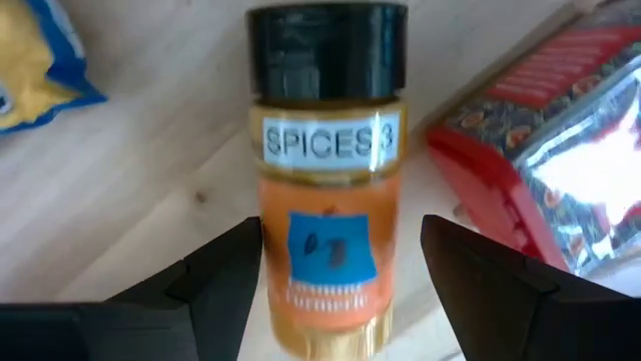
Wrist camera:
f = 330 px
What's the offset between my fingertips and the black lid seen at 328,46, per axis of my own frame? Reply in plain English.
To touch the black lid seen at 328,46, the robot must shift its gripper 0.008 m to the left, 0.058 m up and 0.014 m back.
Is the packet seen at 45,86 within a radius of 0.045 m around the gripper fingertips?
no
